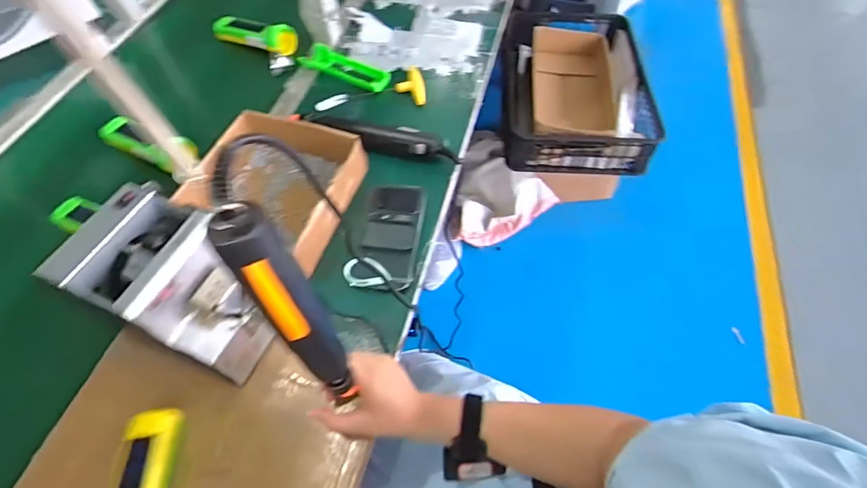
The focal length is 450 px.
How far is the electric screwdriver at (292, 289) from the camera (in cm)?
32.9
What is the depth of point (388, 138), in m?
0.66
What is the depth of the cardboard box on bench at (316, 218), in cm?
61.8
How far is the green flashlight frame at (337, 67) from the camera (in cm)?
79.8
